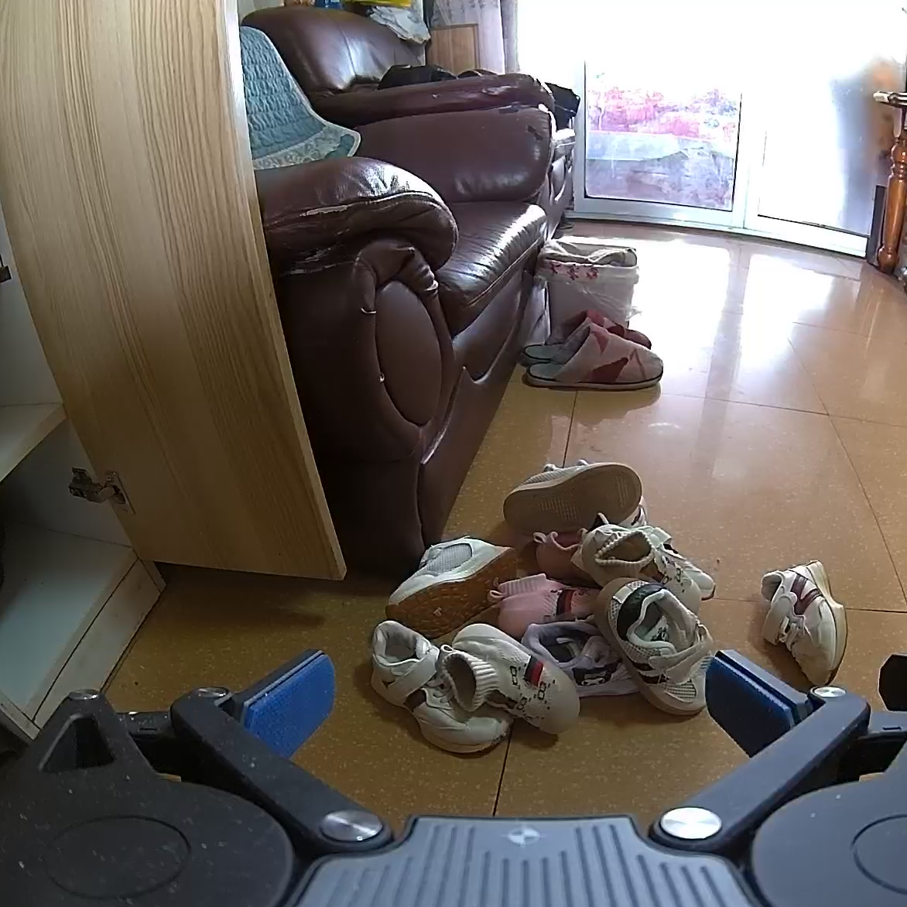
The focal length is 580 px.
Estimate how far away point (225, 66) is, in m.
0.263
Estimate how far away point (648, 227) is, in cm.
205.3
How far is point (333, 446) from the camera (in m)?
0.536
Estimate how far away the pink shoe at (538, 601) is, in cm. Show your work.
Physical size: about 9.1 cm
Edges: (498, 614), (582, 588)
Apparent size = sqrt((582 - 498)^2 + (614 - 588)^2) = 88 px
Depth = focal length * physical size / apparent size = 580 * 9.1 / 88 = 60.0 cm
